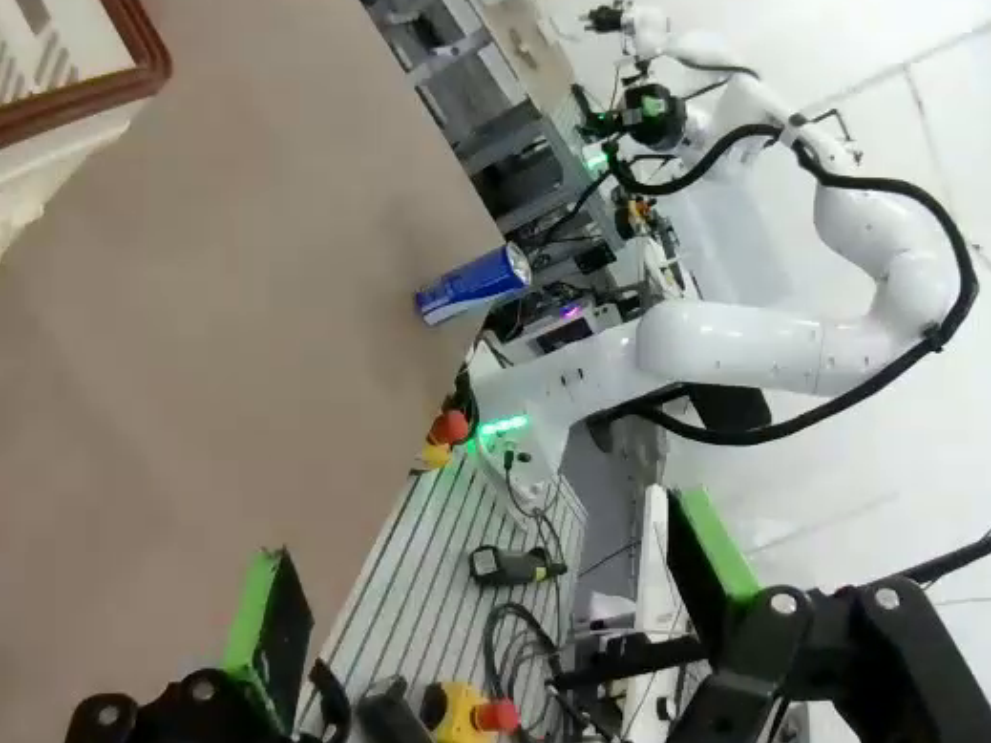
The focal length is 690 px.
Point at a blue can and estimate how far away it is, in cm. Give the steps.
Location: (501, 270)
Edge pixels: (419, 309), (525, 261)
Span in the image = √((525 - 419)² + (309 - 261)²) = 116 px
Actual span ≈ 13.2 cm
Distance = focal length × actual span / span in the image = 690 × 13.2 / 116 = 78.5 cm
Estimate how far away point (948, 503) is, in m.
2.58
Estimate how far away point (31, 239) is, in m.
0.38
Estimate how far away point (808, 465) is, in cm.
338.0
